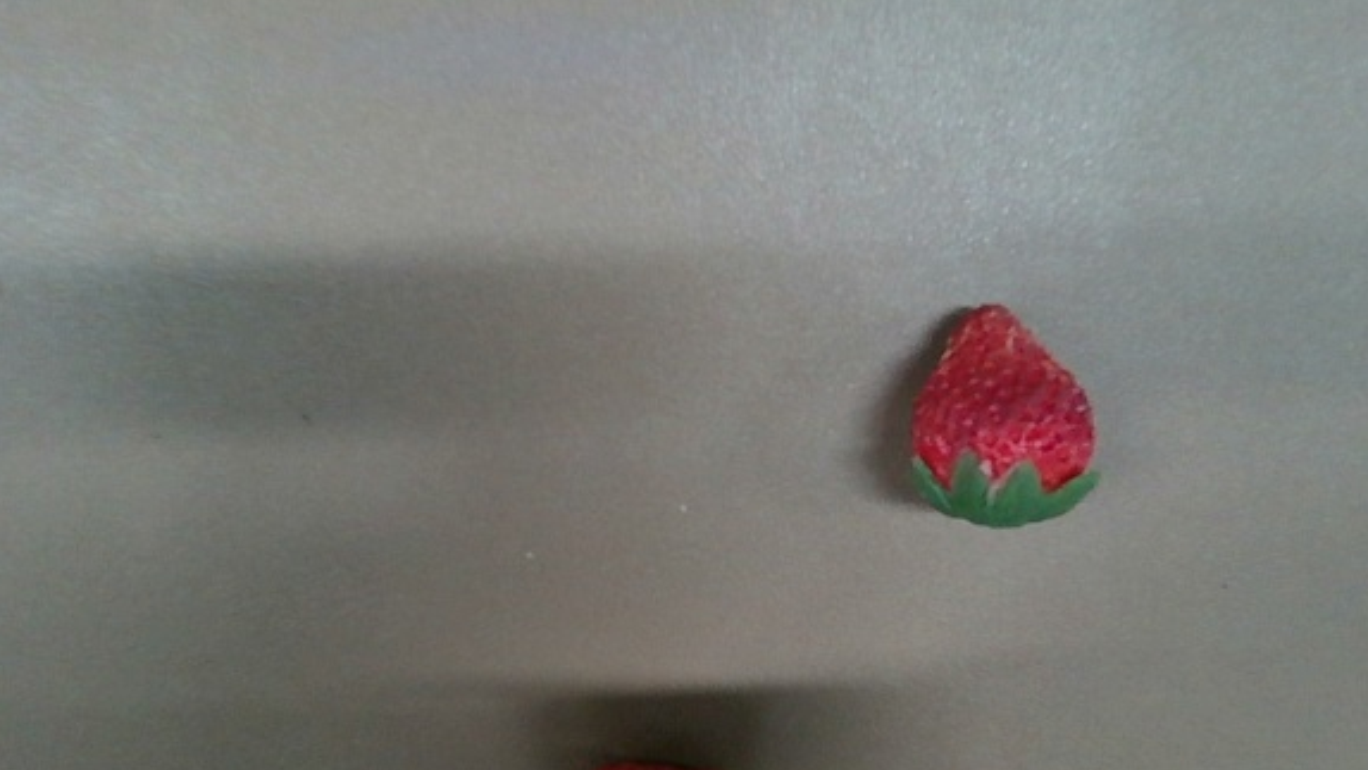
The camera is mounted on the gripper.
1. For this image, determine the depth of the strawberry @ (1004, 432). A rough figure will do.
15 cm
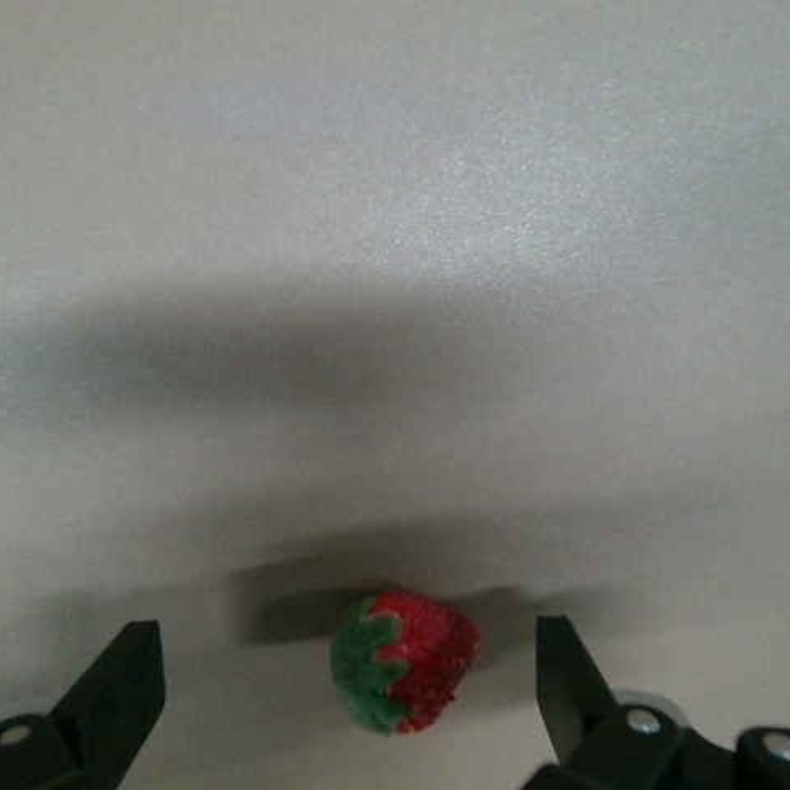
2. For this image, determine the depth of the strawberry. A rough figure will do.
14 cm
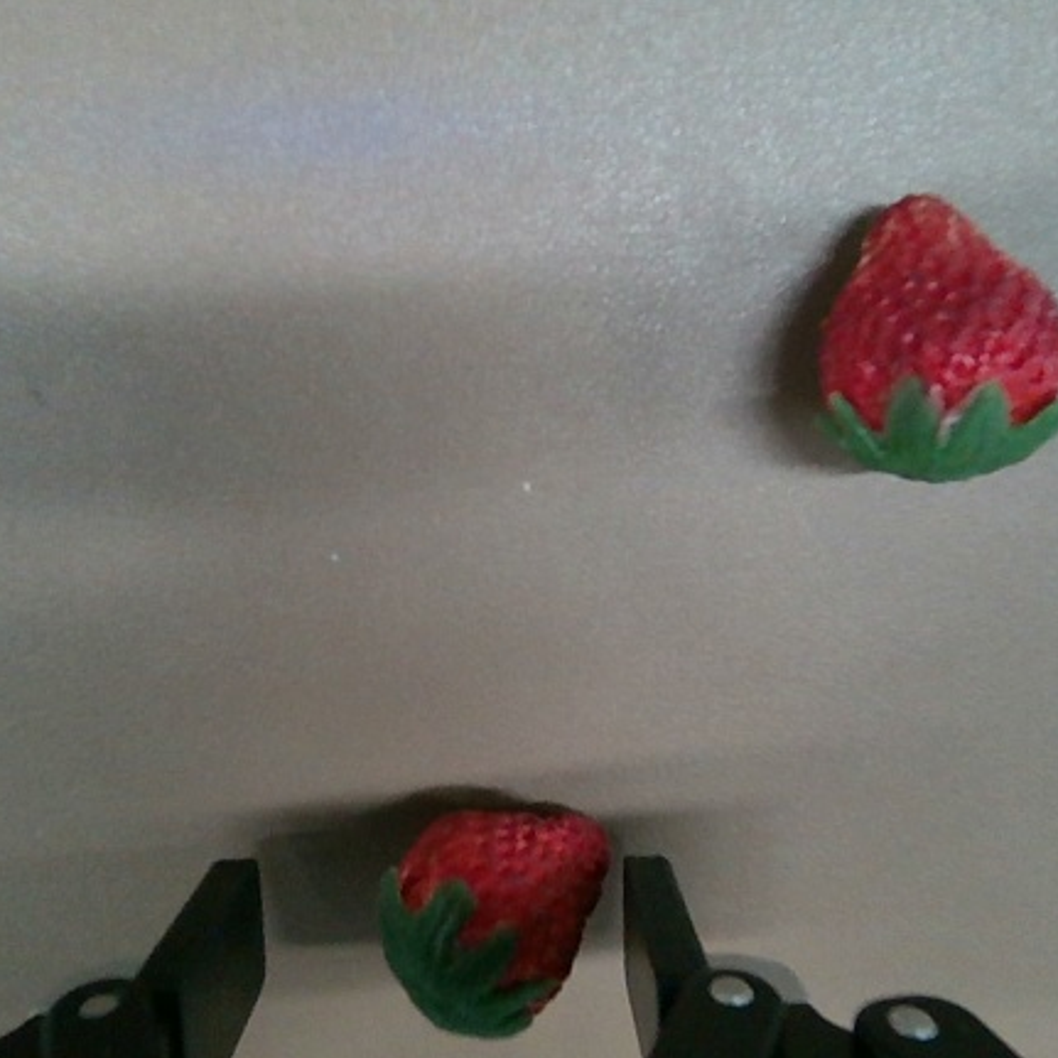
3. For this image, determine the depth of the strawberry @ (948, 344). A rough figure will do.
11 cm
